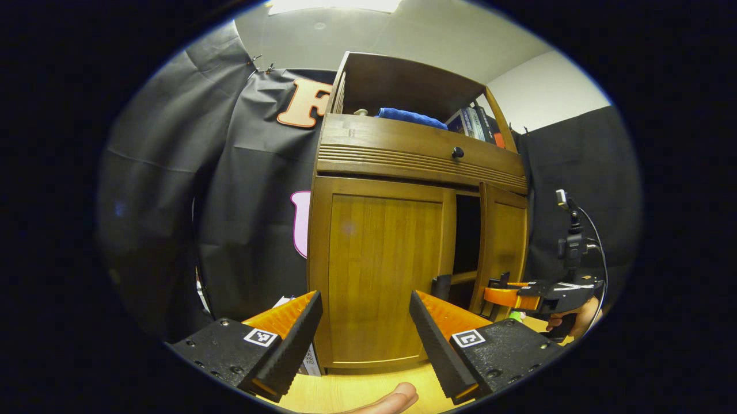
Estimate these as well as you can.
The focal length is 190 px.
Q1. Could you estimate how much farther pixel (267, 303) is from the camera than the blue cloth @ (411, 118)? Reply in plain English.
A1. 22.3 centimetres behind.

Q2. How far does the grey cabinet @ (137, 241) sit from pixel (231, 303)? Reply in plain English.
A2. The camera can't see the grey cabinet from here.

